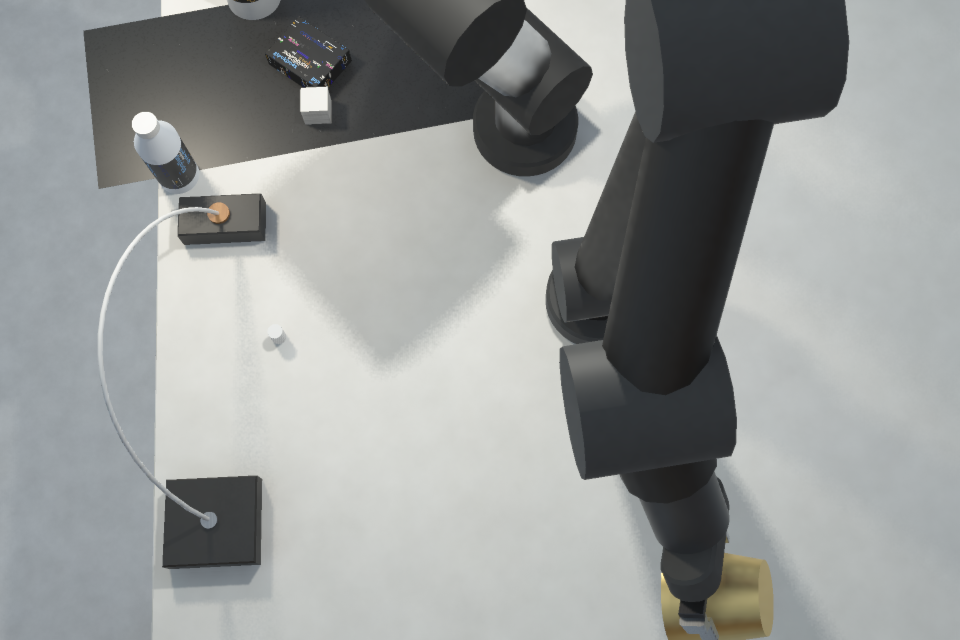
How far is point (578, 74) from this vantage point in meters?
1.225

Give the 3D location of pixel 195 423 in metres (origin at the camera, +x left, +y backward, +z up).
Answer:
(0.351, -1.294, -0.128)

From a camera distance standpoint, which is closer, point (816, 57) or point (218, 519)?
point (816, 57)

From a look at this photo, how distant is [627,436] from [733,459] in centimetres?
60.8

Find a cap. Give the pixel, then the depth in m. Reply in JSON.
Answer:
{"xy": [276, 334], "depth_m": 1.300}

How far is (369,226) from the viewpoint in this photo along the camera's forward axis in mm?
1370

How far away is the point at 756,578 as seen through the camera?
33.94 inches

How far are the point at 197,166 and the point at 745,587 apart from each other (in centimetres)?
90.4

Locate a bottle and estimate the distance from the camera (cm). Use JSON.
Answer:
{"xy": [164, 153], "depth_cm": 129.0}

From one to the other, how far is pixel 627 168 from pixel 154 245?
1.694 meters

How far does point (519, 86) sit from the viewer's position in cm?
118.0

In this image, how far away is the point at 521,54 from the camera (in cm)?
111.5

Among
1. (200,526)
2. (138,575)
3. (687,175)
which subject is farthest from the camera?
(138,575)

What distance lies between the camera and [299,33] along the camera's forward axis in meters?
1.426

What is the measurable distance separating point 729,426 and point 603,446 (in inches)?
3.42

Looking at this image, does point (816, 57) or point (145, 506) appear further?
point (145, 506)

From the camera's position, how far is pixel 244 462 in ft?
4.193

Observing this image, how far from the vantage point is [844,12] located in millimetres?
578

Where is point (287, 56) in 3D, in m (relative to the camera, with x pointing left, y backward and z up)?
(0.260, -1.416, 0.356)
